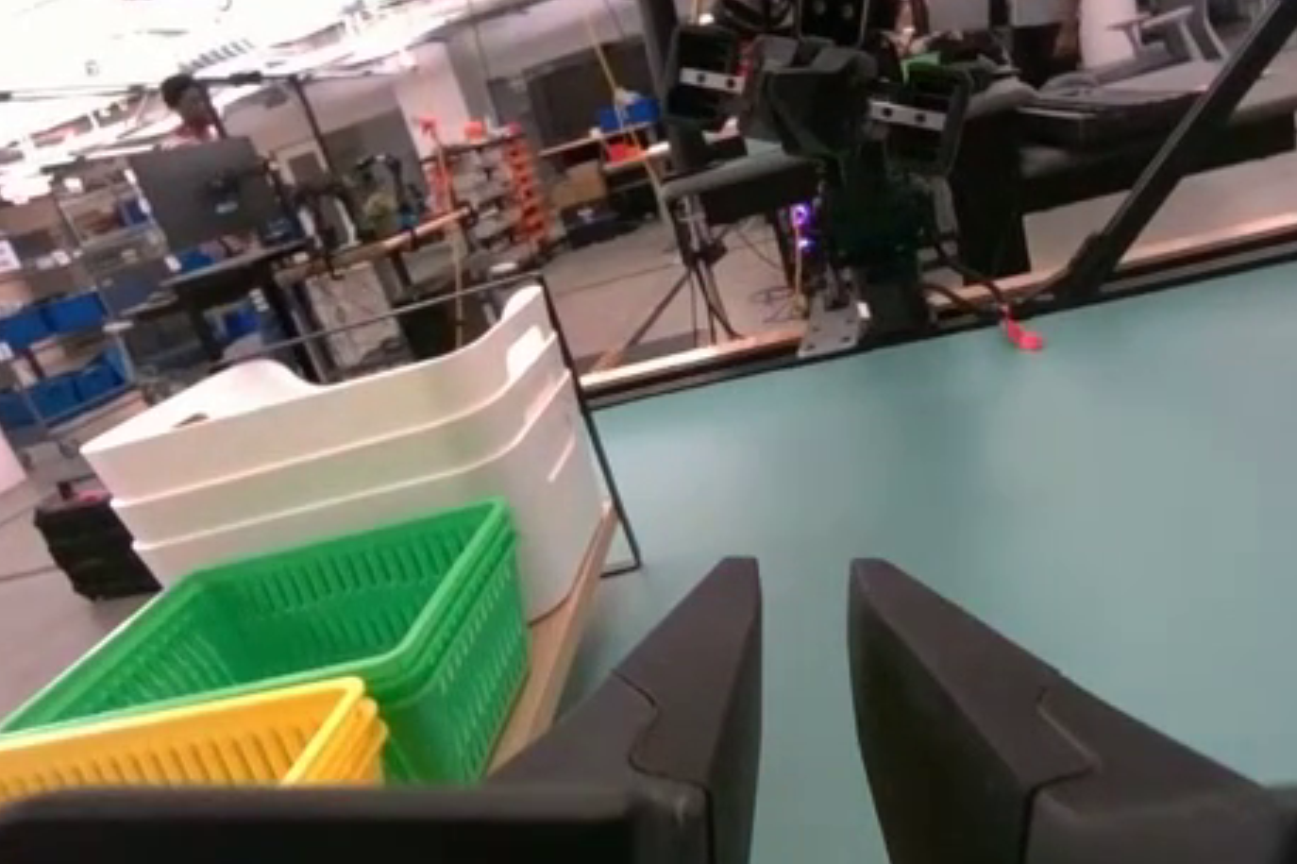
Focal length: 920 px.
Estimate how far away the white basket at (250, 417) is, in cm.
41.1
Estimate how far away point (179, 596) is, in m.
0.403
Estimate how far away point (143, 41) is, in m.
4.408
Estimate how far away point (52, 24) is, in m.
4.337
